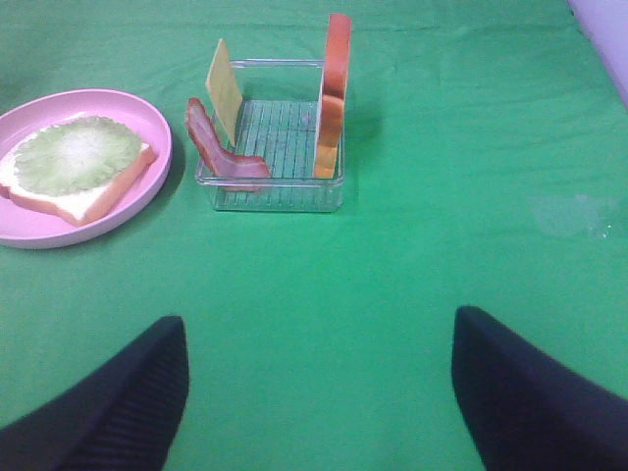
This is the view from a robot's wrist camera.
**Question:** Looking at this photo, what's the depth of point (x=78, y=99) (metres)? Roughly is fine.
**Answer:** 0.55 m.

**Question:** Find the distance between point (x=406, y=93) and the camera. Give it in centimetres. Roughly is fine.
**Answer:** 59 cm.

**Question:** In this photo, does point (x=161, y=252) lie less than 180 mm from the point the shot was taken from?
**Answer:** No.

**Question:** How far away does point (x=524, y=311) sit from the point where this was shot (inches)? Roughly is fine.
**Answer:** 16 in.

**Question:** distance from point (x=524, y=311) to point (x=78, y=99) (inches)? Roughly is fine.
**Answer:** 20 in.

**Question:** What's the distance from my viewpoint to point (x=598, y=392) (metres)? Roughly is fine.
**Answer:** 0.08 m.

